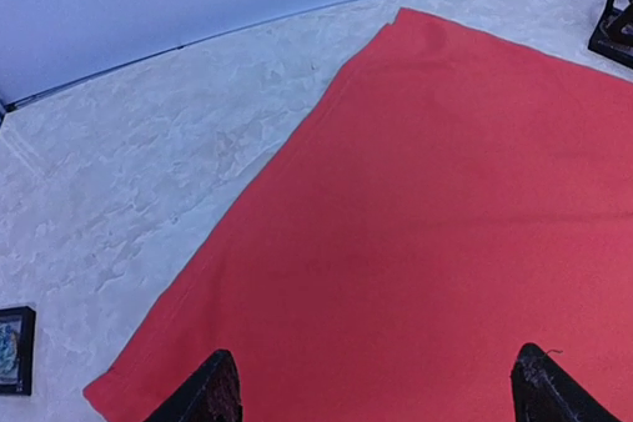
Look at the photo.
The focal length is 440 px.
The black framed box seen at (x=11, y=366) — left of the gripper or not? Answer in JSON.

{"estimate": true}

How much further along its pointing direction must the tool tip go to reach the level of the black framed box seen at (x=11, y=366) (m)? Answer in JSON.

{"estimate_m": 0.067}

